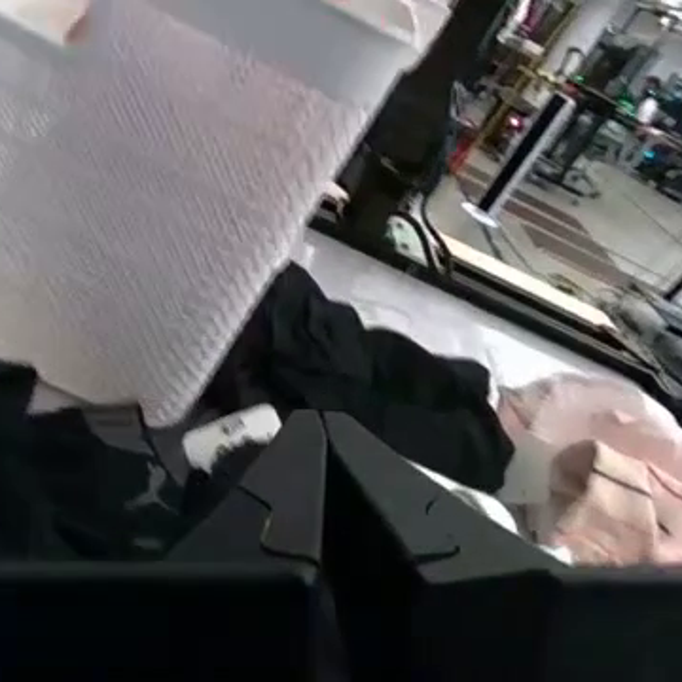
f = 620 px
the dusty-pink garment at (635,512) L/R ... right
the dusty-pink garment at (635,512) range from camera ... 0.36 metres
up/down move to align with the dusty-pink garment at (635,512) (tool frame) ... down: 0.16 metres
